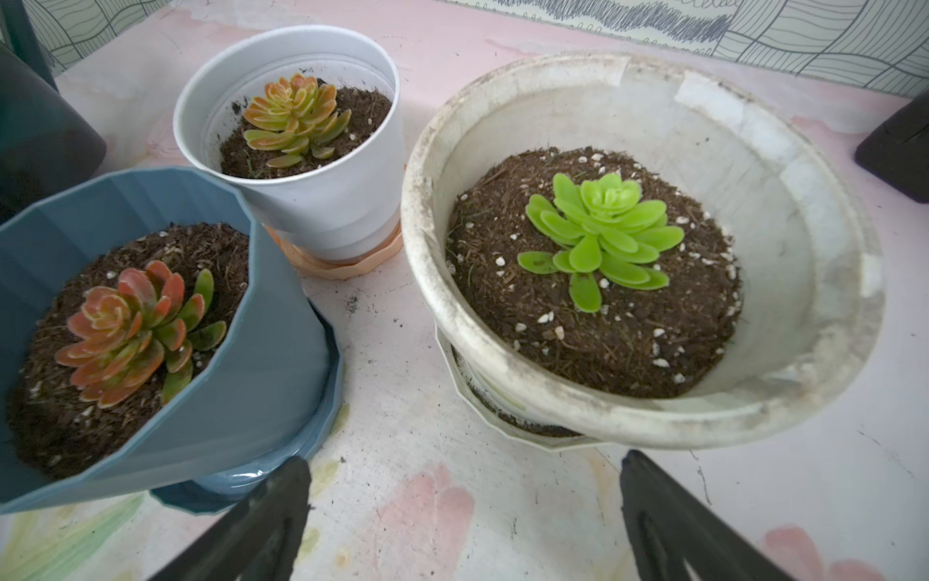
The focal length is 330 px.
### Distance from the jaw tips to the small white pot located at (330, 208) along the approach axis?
Approx. 126 mm.

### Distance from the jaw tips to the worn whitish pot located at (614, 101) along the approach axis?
Approx. 131 mm.

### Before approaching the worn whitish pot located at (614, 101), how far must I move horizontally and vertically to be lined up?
Right 80 mm, up 91 mm.

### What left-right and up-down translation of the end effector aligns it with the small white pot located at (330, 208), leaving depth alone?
Left 78 mm, up 39 mm.

